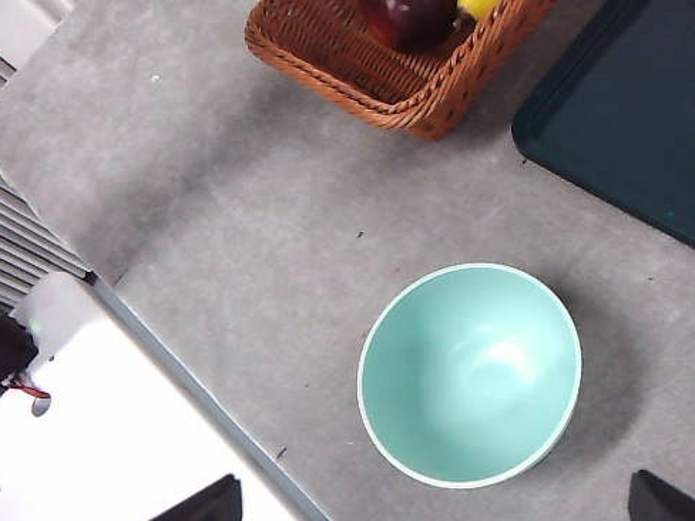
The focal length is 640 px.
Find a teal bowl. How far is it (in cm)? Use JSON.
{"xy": [469, 372], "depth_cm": 37.7}
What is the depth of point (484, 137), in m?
0.44
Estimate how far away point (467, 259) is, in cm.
41.2
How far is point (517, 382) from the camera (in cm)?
36.6
